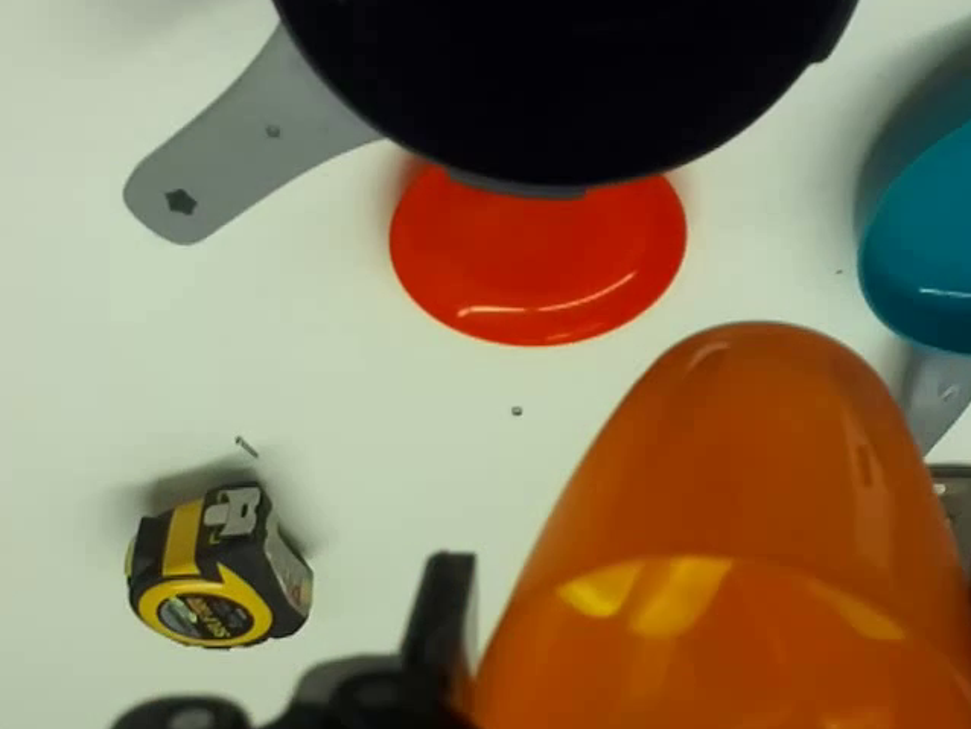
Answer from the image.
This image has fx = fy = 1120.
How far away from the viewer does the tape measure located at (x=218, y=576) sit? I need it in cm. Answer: 47.2 cm.
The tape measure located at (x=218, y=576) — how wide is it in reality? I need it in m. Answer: 0.075 m.
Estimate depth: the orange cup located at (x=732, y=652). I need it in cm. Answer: 19.1 cm.
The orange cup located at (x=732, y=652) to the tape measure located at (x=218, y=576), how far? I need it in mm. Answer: 323 mm.
